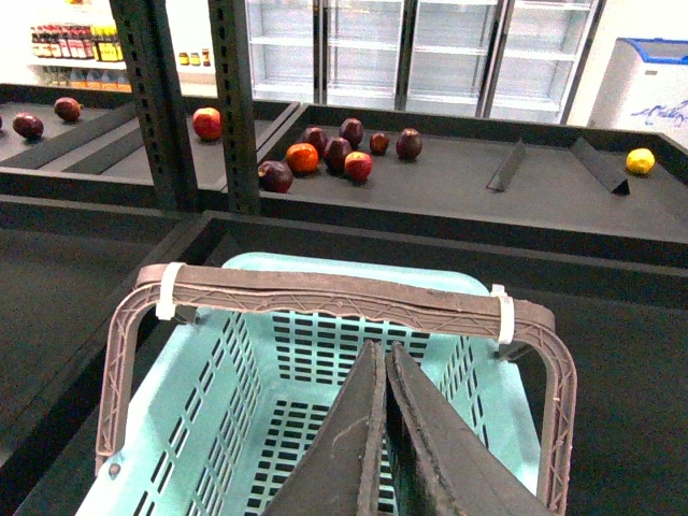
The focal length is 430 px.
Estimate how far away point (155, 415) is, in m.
0.308
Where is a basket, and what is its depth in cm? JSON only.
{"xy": [215, 387], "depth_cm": 40.7}
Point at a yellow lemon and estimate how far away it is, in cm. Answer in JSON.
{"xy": [641, 160], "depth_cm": 120.9}
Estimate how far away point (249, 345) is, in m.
0.503
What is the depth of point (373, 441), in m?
0.070
